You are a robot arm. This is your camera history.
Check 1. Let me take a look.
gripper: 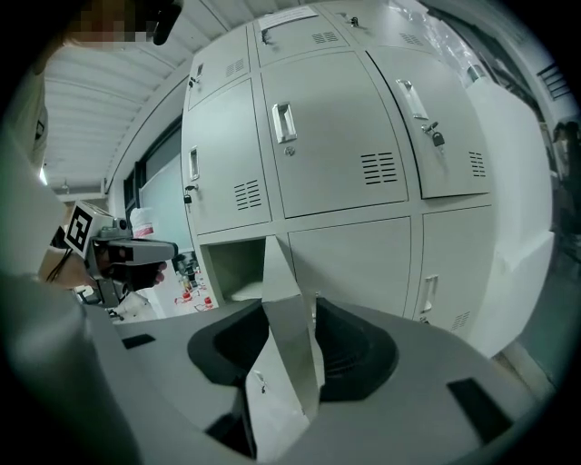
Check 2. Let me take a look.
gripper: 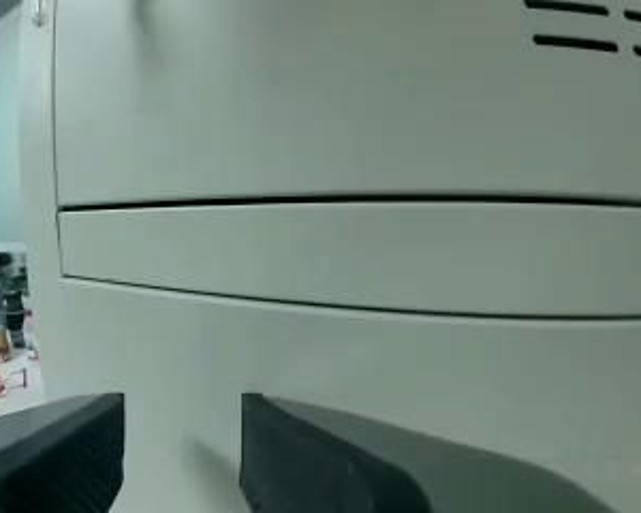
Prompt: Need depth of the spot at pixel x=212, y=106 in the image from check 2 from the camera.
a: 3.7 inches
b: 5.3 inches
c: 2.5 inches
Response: a

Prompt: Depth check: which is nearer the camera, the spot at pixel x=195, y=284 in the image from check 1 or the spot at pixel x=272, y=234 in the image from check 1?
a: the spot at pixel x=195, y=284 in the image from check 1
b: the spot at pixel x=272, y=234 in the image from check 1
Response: b

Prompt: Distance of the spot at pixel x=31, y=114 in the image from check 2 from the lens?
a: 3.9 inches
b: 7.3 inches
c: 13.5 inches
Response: a

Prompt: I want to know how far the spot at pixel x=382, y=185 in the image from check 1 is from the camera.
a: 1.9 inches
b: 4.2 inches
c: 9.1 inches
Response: c

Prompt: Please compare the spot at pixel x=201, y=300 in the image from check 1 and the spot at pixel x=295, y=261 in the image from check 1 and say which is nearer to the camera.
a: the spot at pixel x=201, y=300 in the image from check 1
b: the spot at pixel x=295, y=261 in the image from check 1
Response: b

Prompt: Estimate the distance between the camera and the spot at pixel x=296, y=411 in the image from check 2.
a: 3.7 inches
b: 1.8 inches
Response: a

